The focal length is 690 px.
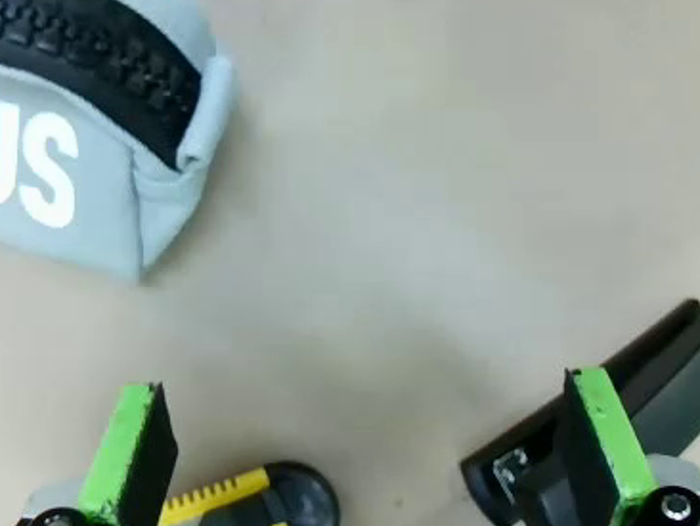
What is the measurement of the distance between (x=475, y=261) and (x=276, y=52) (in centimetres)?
10.7

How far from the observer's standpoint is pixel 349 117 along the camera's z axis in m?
0.253

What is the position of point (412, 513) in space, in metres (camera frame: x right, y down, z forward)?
(0.024, 0.094, 0.251)

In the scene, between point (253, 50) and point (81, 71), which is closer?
point (81, 71)

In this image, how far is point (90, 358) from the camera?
236 millimetres

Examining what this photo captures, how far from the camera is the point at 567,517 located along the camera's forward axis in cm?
21.3

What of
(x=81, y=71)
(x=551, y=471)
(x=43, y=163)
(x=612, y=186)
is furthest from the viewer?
(x=612, y=186)

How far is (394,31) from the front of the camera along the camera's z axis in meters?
0.257

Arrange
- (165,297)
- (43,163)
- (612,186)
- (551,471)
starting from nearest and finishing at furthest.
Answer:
(43,163) < (551,471) < (165,297) < (612,186)

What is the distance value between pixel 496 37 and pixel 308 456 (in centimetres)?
17.5

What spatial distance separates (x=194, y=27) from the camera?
0.179 meters

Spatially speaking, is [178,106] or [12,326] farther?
[12,326]

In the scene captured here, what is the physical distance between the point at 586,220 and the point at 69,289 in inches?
7.75

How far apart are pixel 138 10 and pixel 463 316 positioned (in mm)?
157

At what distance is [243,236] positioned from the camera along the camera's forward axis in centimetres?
24.6

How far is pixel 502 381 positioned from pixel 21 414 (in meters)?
0.178

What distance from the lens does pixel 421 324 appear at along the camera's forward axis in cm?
25.4

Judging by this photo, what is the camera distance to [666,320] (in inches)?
10.54

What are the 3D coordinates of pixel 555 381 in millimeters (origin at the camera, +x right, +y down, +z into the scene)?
(80, 46, 261)

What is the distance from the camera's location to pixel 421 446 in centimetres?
25.2

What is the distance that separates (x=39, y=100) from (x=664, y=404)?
0.754ft

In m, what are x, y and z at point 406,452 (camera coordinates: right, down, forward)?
(0.021, 0.070, 0.251)

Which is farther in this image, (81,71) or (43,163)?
(43,163)
